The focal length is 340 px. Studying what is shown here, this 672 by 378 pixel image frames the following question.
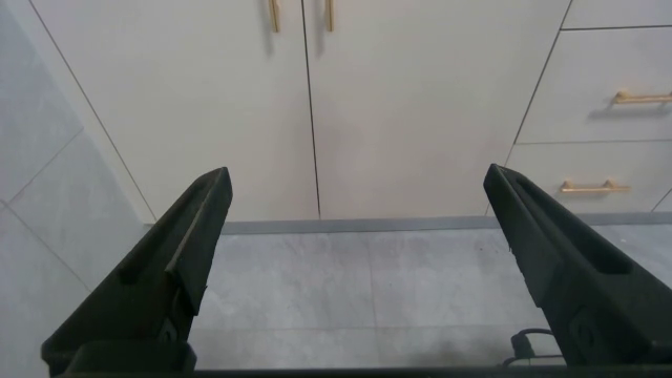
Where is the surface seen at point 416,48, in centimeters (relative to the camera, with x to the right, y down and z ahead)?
(13.4, -23.8, 56.5)

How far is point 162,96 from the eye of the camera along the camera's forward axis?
0.609 metres

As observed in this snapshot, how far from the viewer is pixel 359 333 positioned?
78.0 cm

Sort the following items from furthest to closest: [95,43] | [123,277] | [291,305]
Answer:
[291,305] > [95,43] > [123,277]

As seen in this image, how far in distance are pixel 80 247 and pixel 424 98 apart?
0.702 meters

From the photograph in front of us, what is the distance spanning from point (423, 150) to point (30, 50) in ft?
2.332

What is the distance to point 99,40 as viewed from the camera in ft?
1.756

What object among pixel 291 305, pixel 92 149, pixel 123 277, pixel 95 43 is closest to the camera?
pixel 123 277

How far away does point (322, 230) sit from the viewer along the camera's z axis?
38.51 inches

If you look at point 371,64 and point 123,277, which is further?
point 371,64

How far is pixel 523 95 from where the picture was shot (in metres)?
0.634

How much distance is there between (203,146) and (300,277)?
413 millimetres

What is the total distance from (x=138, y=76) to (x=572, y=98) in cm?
79.6

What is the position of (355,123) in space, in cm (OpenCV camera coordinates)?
(3.8, -13.3, 66.7)

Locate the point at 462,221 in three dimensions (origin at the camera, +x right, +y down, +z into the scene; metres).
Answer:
(0.354, 0.083, 0.948)

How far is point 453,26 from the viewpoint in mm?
542

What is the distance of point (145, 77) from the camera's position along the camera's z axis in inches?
22.94

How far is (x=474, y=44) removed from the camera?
56.4cm

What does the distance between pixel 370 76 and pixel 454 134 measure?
0.733ft

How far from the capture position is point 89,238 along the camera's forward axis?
652 millimetres

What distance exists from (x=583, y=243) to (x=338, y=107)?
0.584 metres

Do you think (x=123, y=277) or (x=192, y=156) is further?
(x=192, y=156)

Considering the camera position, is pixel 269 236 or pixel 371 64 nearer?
pixel 371 64
